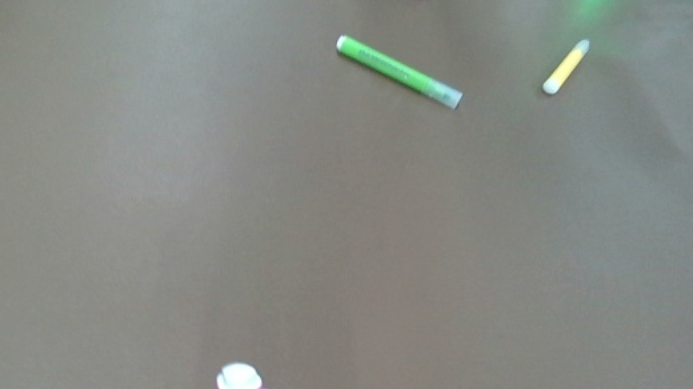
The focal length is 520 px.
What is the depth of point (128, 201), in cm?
35.3
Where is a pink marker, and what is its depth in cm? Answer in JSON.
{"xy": [239, 381], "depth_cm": 17.6}
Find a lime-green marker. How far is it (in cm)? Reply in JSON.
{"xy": [348, 47], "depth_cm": 50.1}
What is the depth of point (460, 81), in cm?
52.1
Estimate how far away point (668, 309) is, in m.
0.386
